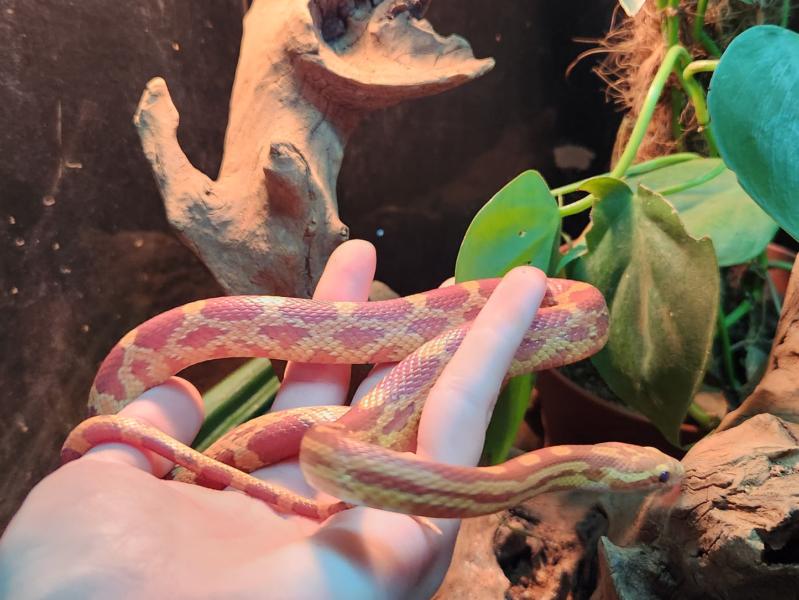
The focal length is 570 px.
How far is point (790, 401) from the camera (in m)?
0.19
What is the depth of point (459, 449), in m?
0.16
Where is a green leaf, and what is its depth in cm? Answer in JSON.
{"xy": [497, 254], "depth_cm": 20.9}
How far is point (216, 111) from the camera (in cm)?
28.0
